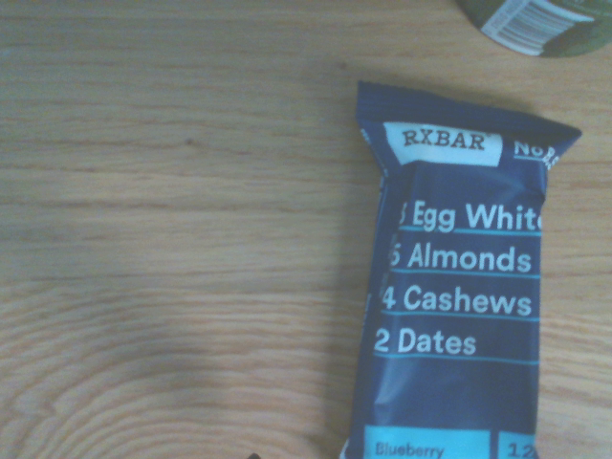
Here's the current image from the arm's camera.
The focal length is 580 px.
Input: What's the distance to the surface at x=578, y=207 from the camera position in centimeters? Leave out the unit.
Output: 17.8
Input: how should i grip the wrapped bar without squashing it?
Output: hold it gently across its narrow sides, since the bar inside may be soft.
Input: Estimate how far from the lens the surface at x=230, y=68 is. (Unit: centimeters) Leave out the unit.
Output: 17.3
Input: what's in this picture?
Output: a dark blue rxbar lies on a wooden surface, with part of a green item with a barcode at the top right.
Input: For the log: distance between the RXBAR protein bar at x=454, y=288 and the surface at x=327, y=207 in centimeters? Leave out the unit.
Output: 4.4
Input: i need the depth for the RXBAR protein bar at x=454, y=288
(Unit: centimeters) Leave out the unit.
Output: 15.4
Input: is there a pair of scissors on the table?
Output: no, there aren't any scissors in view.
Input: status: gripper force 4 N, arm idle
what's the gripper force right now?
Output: the gripper force is 4 N.
